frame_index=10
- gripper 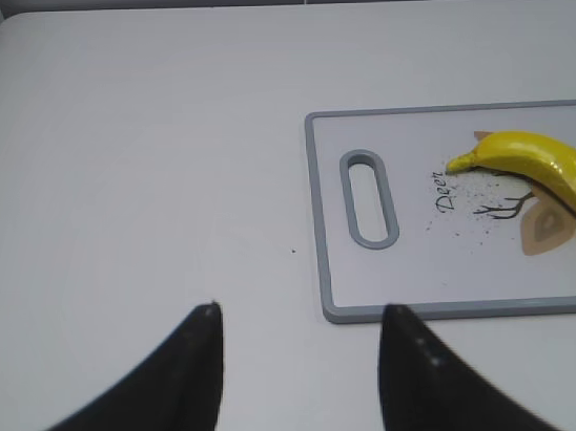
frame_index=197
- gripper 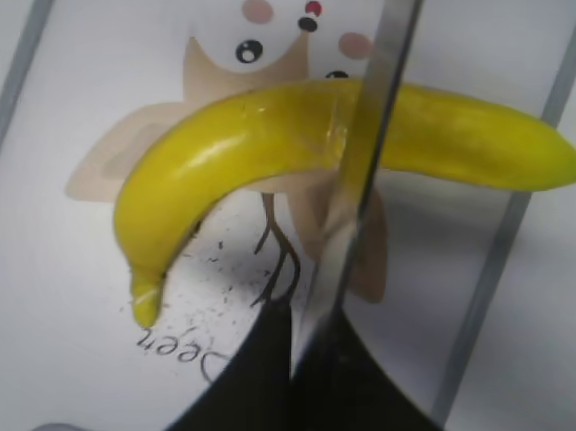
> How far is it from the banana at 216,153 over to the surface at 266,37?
Close to 6.4 centimeters.
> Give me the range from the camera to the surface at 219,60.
About 23.1 centimeters from the camera.
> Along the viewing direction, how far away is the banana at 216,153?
About 20.4 centimeters.
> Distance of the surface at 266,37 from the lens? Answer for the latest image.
23.0 centimeters.
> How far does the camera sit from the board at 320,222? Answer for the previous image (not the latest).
43.7 centimeters from the camera.
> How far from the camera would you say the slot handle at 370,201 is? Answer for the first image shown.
45.0 centimeters or so.
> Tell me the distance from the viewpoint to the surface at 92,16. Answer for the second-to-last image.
I'd estimate 67.8 centimeters.
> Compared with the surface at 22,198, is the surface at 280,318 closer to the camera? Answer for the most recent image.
yes
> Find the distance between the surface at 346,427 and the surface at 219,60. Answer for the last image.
Around 19.1 centimeters.
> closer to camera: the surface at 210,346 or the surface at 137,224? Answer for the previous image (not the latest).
The surface at 210,346 is closest.
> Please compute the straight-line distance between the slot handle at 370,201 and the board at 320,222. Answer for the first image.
Around 5.0 centimeters.
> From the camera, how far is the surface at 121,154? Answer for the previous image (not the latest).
The depth is 50.6 centimeters.
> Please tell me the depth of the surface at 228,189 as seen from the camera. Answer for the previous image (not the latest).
47.0 centimeters, roughly.
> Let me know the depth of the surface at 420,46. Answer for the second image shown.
That's 22.8 centimeters.
